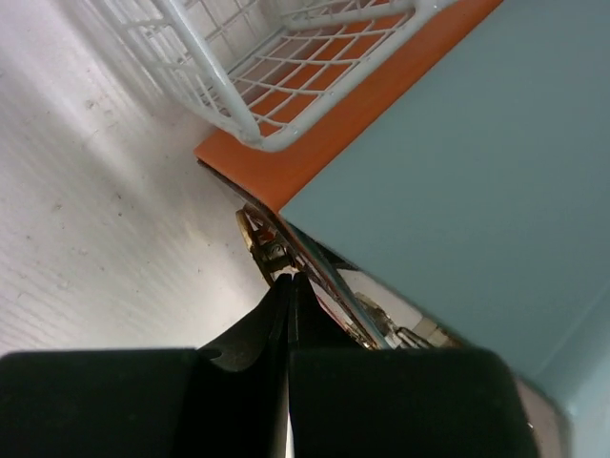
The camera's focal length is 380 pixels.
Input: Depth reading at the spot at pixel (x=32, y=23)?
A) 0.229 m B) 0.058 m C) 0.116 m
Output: C)
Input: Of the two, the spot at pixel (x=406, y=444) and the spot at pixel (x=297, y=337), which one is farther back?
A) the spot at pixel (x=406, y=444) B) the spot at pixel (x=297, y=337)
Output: B)
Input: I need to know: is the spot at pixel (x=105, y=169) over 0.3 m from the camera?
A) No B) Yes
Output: A)
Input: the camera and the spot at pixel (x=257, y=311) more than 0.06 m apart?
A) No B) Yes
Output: B)
